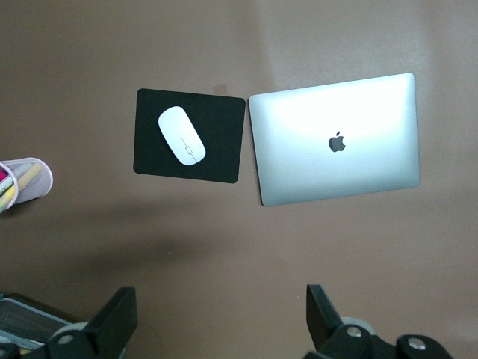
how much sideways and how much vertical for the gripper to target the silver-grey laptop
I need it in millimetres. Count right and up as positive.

[+190, +108]

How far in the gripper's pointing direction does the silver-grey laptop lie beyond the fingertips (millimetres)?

385

